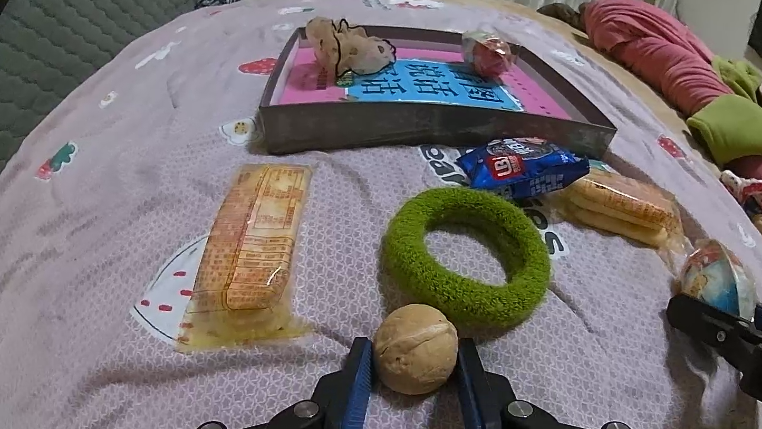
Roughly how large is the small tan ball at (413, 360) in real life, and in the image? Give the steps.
Physical span: about 3.3 cm
Opposite edges: (410, 395), (419, 304)
Apparent span = sqrt((419 - 410)^2 + (395 - 304)^2) = 91 px
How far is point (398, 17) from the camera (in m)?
0.445
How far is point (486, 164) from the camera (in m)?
0.178
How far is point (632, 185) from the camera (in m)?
0.176
